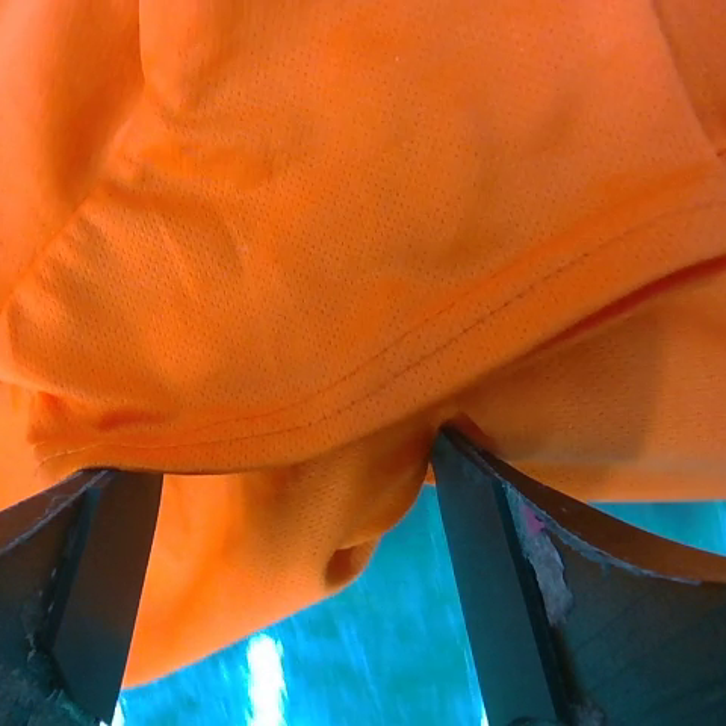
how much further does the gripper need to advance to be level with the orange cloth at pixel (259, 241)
0.022 m
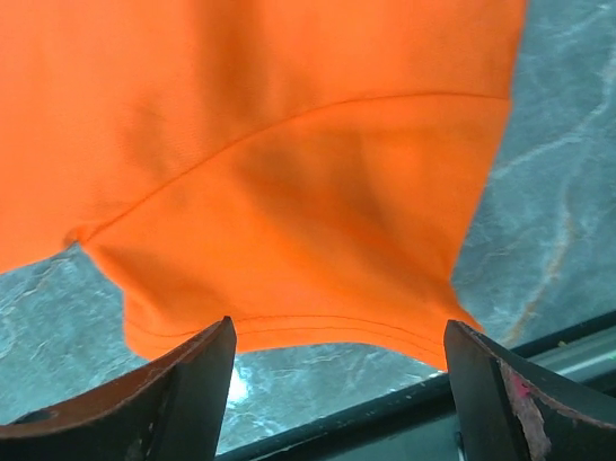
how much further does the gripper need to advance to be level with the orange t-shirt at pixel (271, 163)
0.063 m
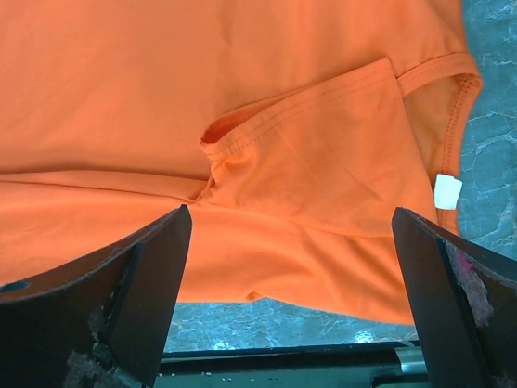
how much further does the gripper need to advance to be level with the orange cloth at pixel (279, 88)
0.139 m
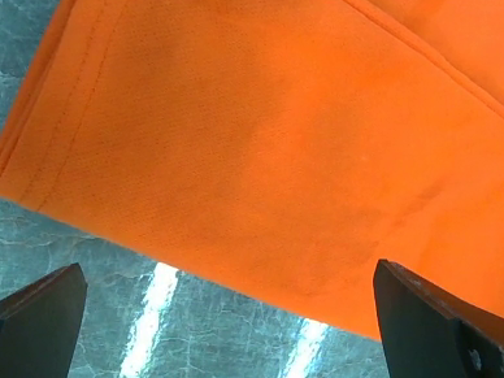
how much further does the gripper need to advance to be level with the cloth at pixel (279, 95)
0.087 m
